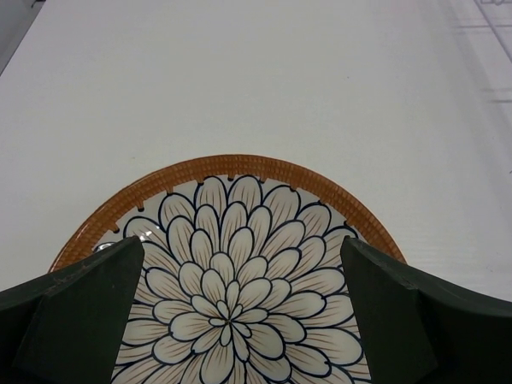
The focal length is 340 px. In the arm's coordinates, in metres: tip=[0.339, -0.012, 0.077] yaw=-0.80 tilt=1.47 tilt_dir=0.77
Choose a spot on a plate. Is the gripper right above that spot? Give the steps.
Plate: at (243, 324)
Going straight down, the gripper lands at: (246, 296)
Offset right in the picture: about -0.002 m
Offset up in the picture: about -0.016 m
Picture right, in the arm's axes = (cos(yaw), sin(yaw)) = (cos(-0.80), sin(-0.80)) = (0.697, -0.717)
Picture up, in the arm's axes = (-sin(yaw), cos(yaw)) = (0.717, 0.697)
Move = offset right * picture right + offset up * picture up = -0.002 * (0.697, -0.717) + (-0.016) * (0.717, 0.697) = (-0.013, -0.010) m
New position = tip + move = (0.339, -0.012) + (-0.013, -0.010) = (0.326, -0.022) m
Distance to move = sqrt((-0.013)^2 + (-0.010)^2) = 0.016 m
Lined up (within 0.02 m)? 0.016 < 0.02, so yes
